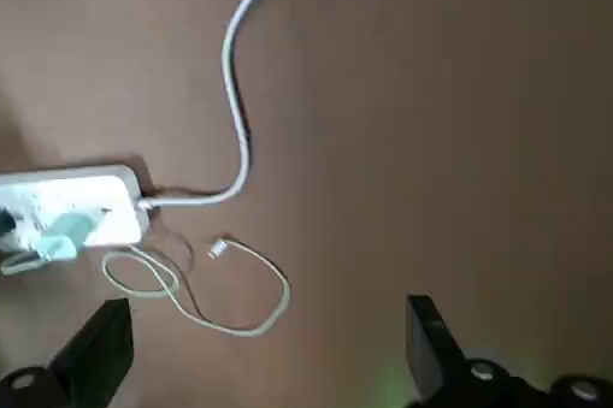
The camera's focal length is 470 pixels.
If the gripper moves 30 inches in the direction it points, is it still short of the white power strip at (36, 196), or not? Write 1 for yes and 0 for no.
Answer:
0
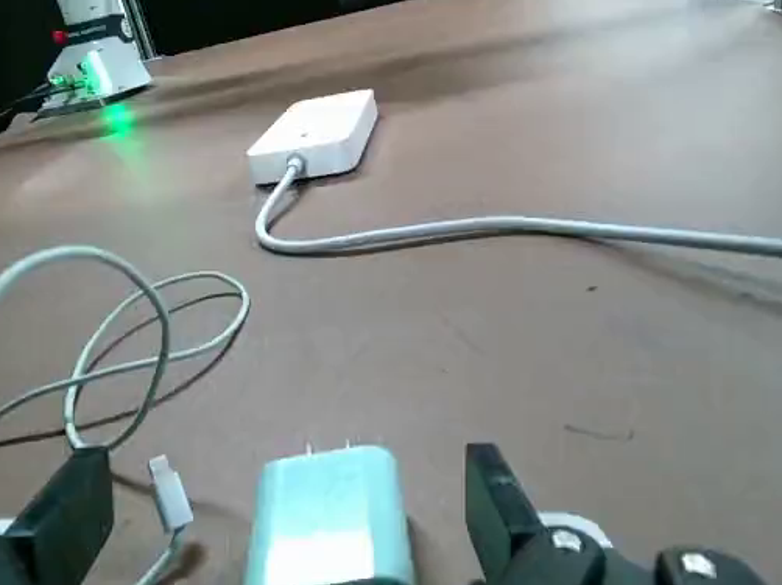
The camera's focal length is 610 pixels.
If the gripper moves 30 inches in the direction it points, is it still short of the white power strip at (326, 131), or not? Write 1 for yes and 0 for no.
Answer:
0
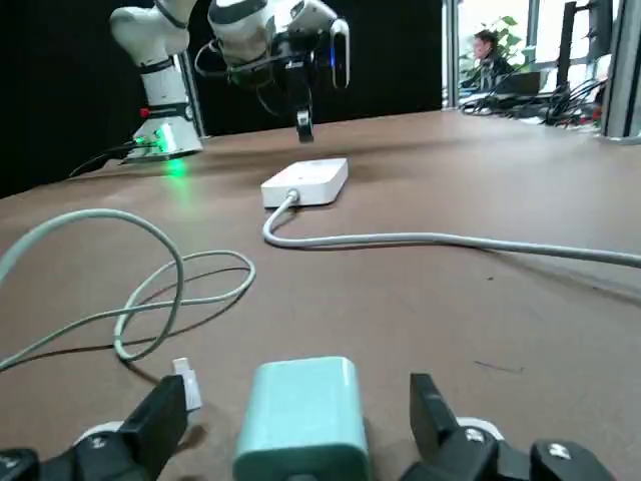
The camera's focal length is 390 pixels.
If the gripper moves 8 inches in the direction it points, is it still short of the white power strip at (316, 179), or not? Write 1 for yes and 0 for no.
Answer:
1
